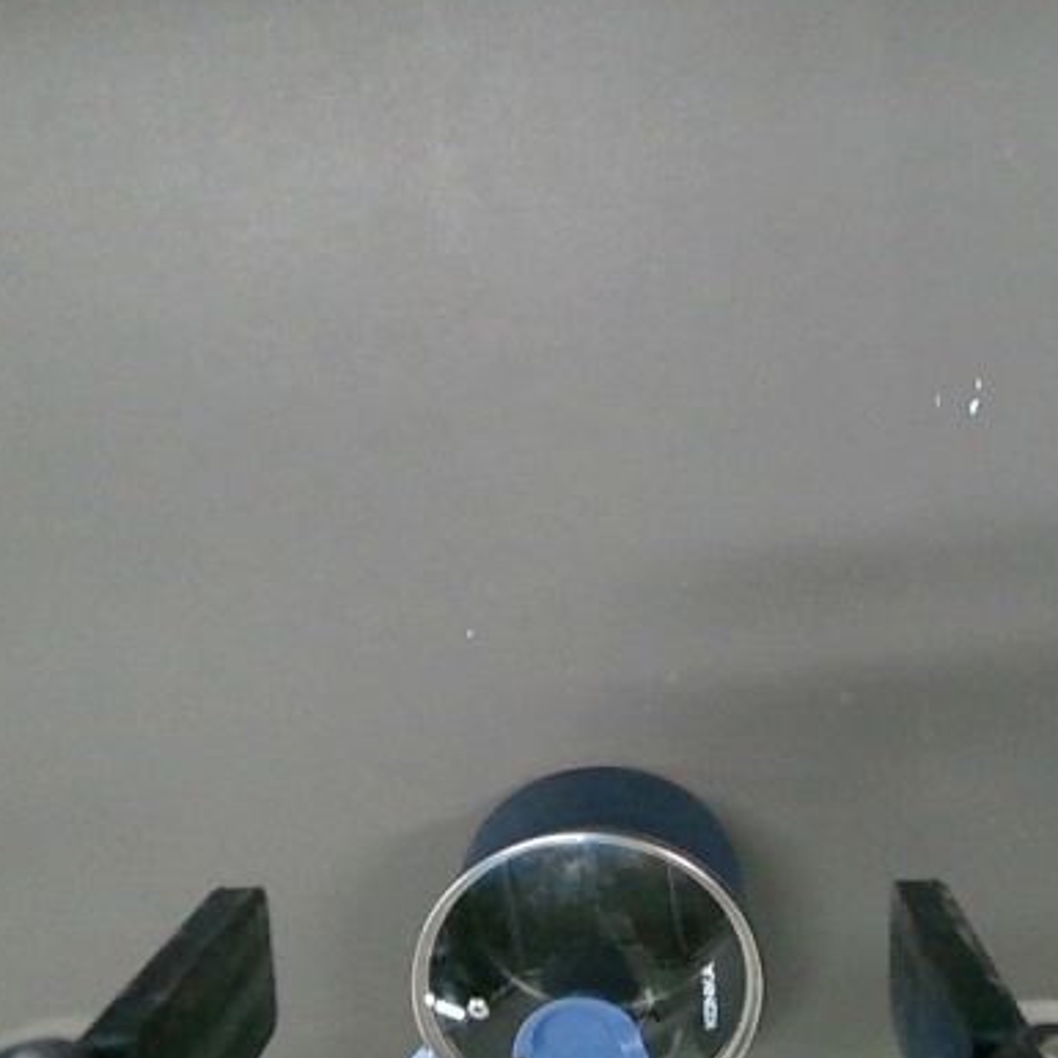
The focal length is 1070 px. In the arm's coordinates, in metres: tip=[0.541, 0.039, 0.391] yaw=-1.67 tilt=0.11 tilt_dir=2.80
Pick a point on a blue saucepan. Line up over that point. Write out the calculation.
Blue saucepan: at (605, 825)
Where the gripper would land: (652, 524)
Offset right in the image ≈ -0.024 m
Offset up in the image ≈ -0.137 m
Image right, in the arm's axes = (cos(yaw), sin(yaw)) = (cos(-1.67), sin(-1.67)) = (-0.099, -0.995)
Image up, in the arm's axes = (-sin(yaw), cos(yaw)) = (0.995, -0.099)
Move = offset right * image right + offset up * image up = -0.024 * (-0.099, -0.995) + (-0.137) * (0.995, -0.099) = (-0.134, 0.037) m
New position = tip + move = (0.541, 0.039) + (-0.134, 0.037) = (0.407, 0.076) m
Length of the move = sqrt((-0.134)^2 + 0.037^2) = 0.139 m
Already lined up (within 0.02 m)? 0.139 >= 0.02, so no
